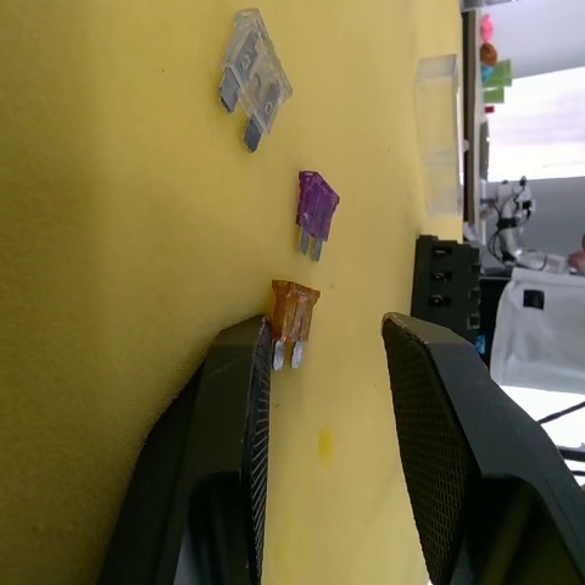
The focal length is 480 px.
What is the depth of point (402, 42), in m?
0.229
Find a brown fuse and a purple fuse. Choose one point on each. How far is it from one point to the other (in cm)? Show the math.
Brown fuse: at (291, 319), depth ≈ 10.6 cm
Purple fuse: at (316, 210), depth ≈ 12.1 cm
Gap across the image ≈ 2.7 cm
Depth gap = 12.1 - 10.6 = 1.5 cm
Total distance = √(gap across the image² + depth gap²) = √(2.7² + 1.5²) = 3.1 cm
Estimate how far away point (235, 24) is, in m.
0.088
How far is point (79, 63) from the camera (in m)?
0.060
